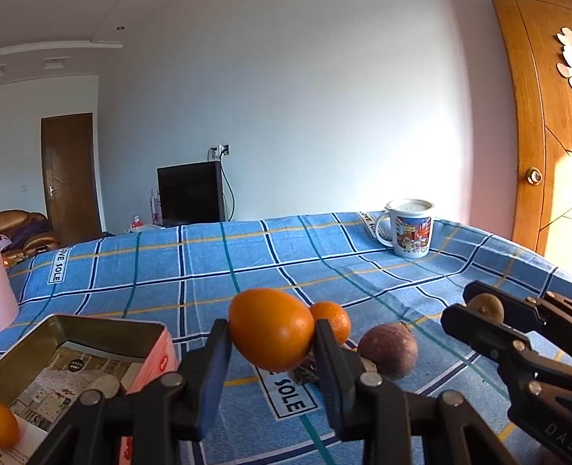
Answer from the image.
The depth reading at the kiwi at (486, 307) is 12 cm.
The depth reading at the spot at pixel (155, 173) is 244 cm.
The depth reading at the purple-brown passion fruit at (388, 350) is 18 cm.
